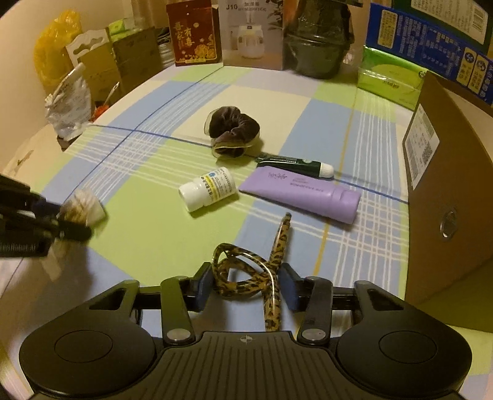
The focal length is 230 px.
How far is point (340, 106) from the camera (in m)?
0.32
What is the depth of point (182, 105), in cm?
33.3
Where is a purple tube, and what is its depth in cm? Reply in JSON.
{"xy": [299, 192], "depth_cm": 19.6}
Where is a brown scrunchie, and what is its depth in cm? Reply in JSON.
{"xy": [234, 132], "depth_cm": 22.8}
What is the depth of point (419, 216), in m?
0.17
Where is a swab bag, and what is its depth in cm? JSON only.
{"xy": [83, 209], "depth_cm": 18.3}
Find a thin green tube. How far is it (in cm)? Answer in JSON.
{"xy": [296, 162], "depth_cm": 23.0}
